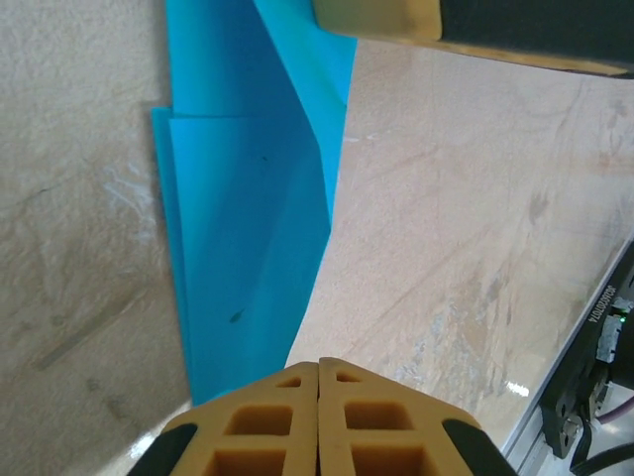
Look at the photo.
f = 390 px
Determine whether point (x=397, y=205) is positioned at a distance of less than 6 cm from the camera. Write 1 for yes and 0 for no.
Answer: 0
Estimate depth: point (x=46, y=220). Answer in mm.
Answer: 73 mm
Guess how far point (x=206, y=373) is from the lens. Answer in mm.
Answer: 97 mm
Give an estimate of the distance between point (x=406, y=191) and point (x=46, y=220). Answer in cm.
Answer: 10.7 cm
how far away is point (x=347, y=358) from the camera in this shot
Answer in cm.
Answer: 13.2 cm
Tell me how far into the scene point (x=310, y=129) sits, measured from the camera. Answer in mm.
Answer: 99 mm
